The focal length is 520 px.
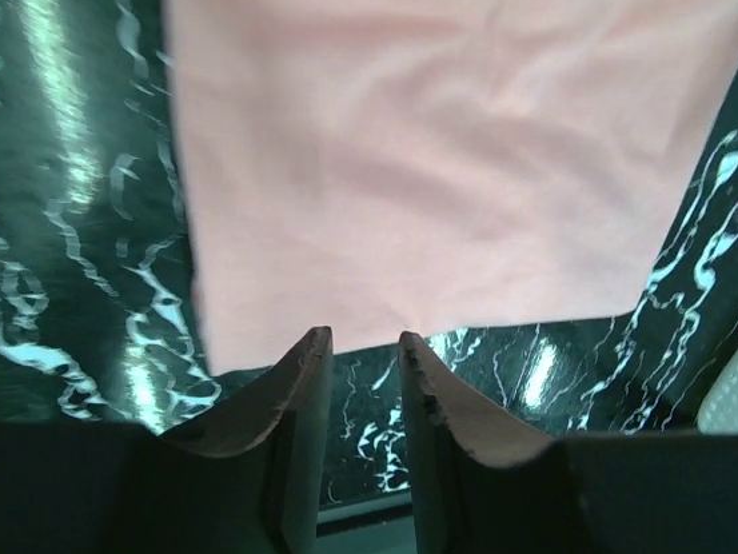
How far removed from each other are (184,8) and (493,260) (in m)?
0.18

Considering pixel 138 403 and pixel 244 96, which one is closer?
pixel 244 96

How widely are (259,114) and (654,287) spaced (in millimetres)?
273

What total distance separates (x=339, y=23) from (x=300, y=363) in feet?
0.41

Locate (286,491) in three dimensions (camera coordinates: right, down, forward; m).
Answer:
(-0.012, 0.031, 0.076)

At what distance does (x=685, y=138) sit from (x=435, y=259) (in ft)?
0.46

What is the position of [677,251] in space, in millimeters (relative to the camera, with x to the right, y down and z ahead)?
(190, -16, 317)

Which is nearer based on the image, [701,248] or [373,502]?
[701,248]

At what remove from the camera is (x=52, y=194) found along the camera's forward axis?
0.19m

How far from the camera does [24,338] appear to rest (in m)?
0.23

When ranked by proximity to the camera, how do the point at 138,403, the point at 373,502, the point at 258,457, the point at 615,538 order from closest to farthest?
the point at 615,538 → the point at 258,457 → the point at 138,403 → the point at 373,502

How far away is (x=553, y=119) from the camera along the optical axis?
0.23 m

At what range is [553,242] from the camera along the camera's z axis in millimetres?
273

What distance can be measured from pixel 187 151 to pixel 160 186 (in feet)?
0.07

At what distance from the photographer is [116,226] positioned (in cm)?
20.9

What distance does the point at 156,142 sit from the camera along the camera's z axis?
19.4 cm

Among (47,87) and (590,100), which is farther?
(590,100)

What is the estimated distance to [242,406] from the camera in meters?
0.09

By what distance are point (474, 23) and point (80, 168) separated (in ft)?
0.51

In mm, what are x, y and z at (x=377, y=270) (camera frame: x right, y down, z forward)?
(4, -3, 248)

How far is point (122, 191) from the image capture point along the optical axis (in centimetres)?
20.1

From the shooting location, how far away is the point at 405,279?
0.844ft

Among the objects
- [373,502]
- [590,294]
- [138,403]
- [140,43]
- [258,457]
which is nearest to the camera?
[258,457]
